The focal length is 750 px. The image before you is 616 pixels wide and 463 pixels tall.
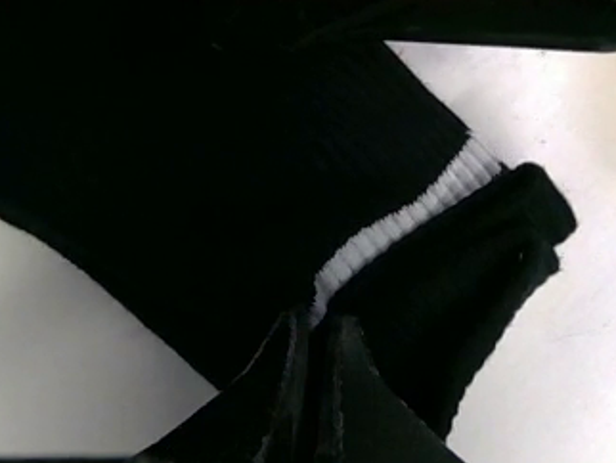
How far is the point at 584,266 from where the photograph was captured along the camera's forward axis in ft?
0.63

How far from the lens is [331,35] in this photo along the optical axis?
11.5 cm

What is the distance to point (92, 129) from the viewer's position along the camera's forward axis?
136mm

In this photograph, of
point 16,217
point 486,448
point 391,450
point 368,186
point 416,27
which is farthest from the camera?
point 486,448

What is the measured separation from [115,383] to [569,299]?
4.54 inches

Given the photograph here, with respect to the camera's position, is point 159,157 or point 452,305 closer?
point 159,157

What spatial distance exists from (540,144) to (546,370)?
0.192 ft

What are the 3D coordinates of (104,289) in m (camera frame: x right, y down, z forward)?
(-0.038, 0.011, 0.141)

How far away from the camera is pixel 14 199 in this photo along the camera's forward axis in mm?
132

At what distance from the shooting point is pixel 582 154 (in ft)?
0.61

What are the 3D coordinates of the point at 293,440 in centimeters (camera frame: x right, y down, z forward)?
(-0.2, 2.4, 8.5)

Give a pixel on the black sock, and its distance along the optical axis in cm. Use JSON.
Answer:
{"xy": [222, 159], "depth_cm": 14.6}

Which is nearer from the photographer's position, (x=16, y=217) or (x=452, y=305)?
(x=16, y=217)

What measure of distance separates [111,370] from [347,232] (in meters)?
0.05

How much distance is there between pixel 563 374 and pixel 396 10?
12.5cm

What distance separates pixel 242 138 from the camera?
147mm

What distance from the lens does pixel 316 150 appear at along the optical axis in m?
0.15

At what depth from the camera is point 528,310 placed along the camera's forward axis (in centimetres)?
18.6
